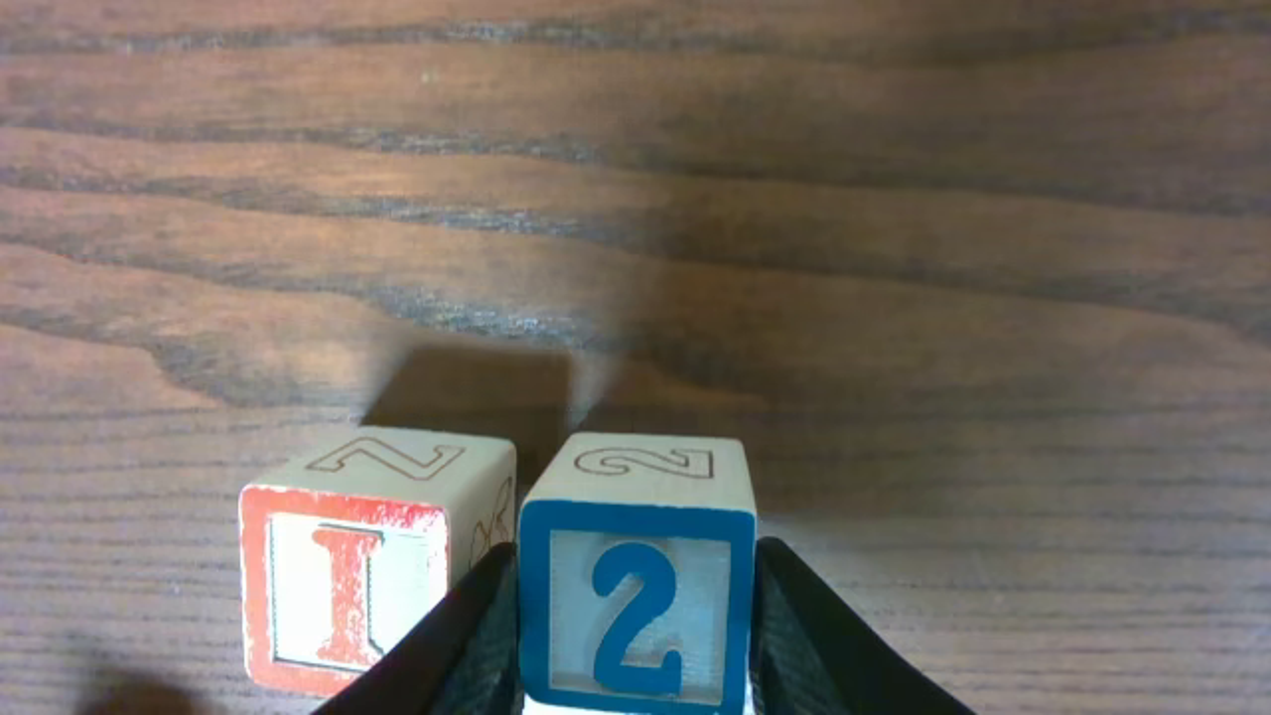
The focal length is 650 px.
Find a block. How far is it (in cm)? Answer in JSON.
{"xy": [638, 513], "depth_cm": 8.0}
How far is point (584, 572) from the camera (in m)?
0.081
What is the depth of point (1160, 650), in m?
0.105
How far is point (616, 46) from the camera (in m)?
0.101
